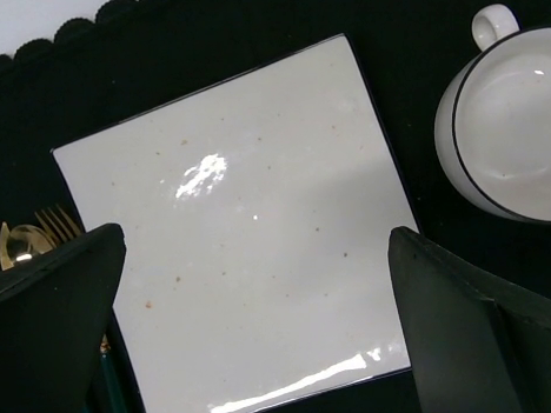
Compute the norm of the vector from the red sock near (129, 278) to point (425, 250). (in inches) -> can't see any red sock
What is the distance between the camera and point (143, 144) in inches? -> 12.2 in
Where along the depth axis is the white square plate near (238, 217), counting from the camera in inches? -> 12.1 in
